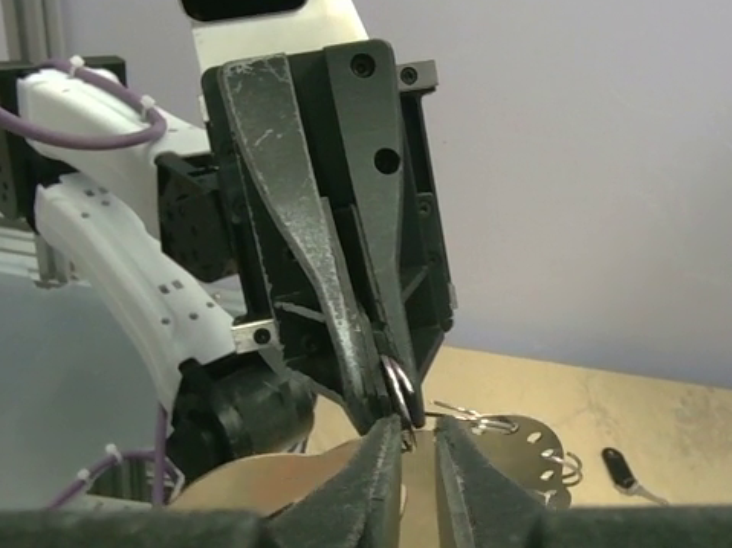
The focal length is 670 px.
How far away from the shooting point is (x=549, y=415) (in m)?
0.663

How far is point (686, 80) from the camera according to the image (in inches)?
23.96

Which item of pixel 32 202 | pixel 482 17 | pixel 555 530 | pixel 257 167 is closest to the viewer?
pixel 555 530

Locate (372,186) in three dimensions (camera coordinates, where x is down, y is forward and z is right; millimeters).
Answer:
(-25, 197, 2)

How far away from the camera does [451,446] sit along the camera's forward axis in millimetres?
117

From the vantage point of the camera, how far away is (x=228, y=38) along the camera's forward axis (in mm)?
232

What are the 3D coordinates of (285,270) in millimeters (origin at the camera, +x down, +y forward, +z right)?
(-1, 212, -25)

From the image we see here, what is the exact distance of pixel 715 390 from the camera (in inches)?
28.92

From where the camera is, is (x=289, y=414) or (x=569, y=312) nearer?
(x=289, y=414)

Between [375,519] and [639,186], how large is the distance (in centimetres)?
65.5

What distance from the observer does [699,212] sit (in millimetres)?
671

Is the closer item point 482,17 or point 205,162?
point 205,162

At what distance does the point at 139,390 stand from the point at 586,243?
471 millimetres

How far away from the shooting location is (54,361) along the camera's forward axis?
2.101 ft

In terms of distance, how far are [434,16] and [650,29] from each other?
199 millimetres

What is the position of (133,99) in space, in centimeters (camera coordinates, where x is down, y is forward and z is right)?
(-11.3, 44.7, -14.9)

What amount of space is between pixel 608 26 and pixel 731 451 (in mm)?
442

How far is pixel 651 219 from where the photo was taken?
680 millimetres

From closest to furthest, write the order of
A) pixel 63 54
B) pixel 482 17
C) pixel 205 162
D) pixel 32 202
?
pixel 205 162
pixel 32 202
pixel 482 17
pixel 63 54

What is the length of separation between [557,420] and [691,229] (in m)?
0.251

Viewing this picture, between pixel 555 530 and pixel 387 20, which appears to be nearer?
pixel 555 530

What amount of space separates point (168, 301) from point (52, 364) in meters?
0.236

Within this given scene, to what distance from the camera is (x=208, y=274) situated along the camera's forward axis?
13.78 inches
